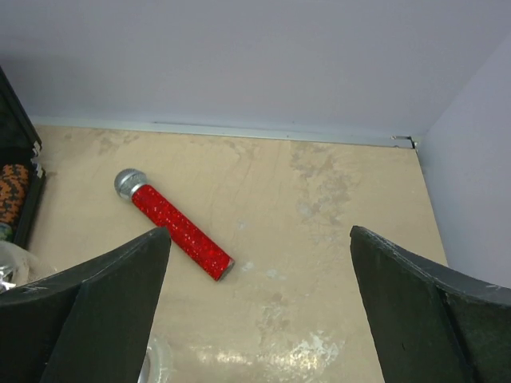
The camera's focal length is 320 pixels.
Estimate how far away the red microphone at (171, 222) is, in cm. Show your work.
True size ≈ 22.4 cm
Edge pixels: (119, 172), (225, 274)
Size in pixels = sqrt((225 - 119)^2 + (274 - 172)^2) = 147 px
Distance from the camera = focal length * true size / size in pixels = 320 * 22.4 / 147 = 48.8 cm
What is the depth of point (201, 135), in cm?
58.7
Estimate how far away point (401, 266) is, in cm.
9.5
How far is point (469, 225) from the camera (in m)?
0.494
